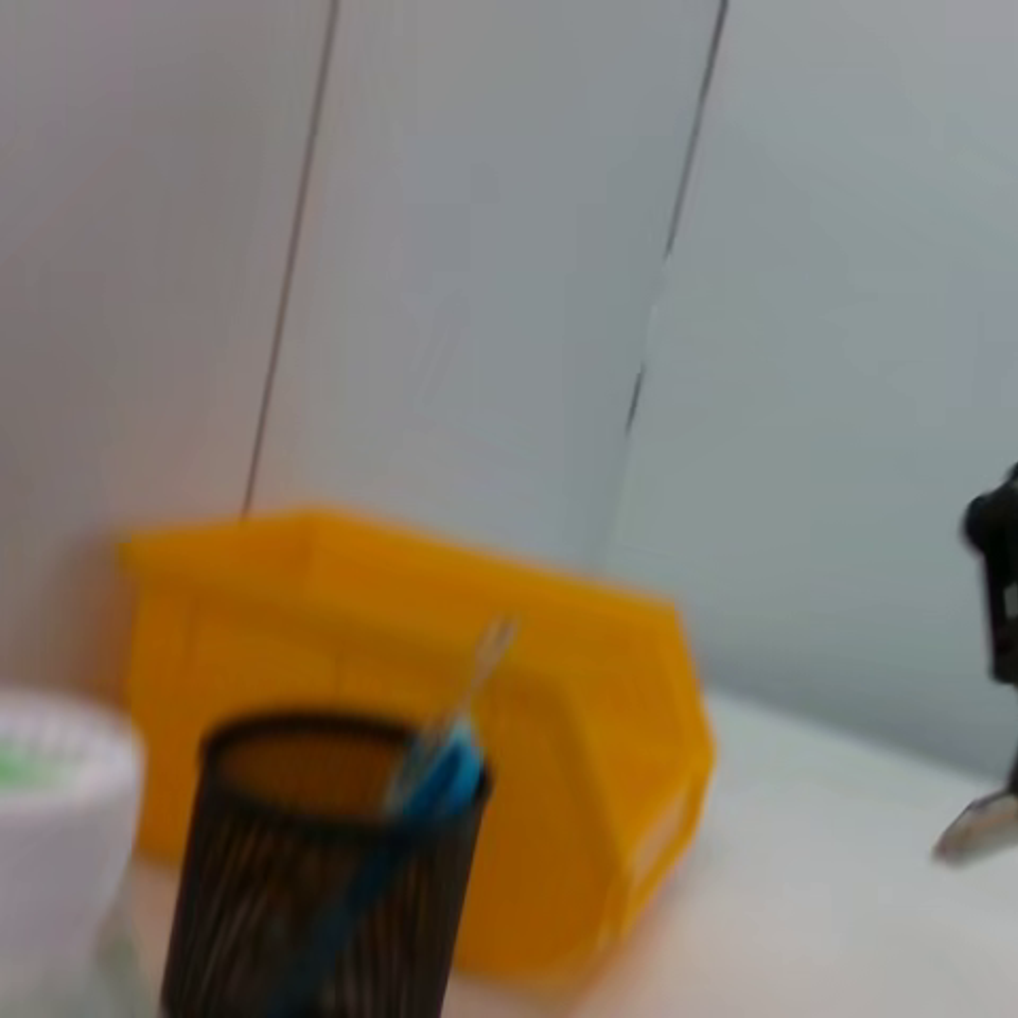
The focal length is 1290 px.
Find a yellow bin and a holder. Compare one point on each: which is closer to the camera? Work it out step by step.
Yellow bin: pixel (569, 775), depth ≈ 45.2 cm
Holder: pixel (317, 893), depth ≈ 33.5 cm
Compare the depths: 33.5 < 45.2
Closer to the camera: holder
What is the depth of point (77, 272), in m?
0.46
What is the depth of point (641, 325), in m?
0.94
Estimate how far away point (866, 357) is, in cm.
92.4
